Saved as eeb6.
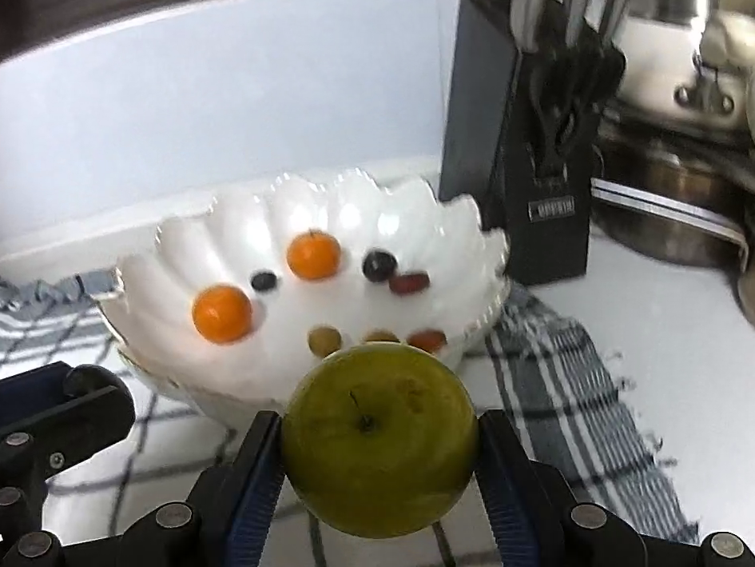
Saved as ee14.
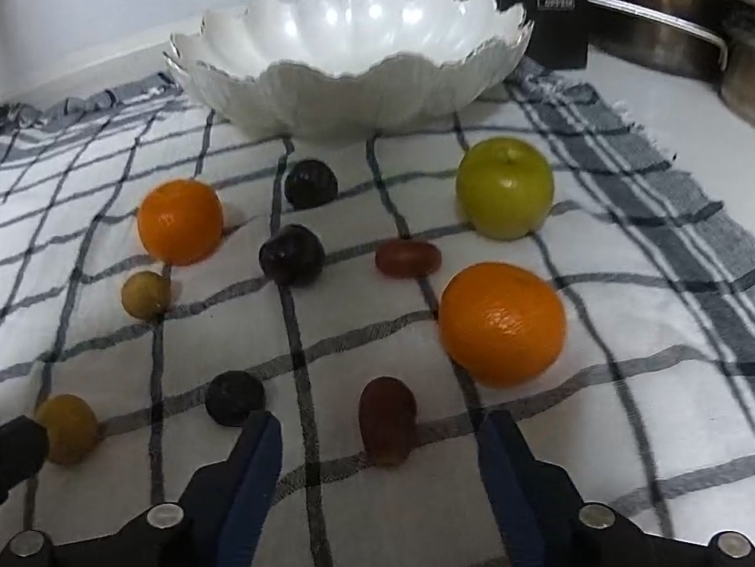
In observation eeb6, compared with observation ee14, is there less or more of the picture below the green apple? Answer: Less.
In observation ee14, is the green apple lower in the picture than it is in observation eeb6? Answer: No.
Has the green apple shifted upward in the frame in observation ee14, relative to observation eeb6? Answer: Yes.
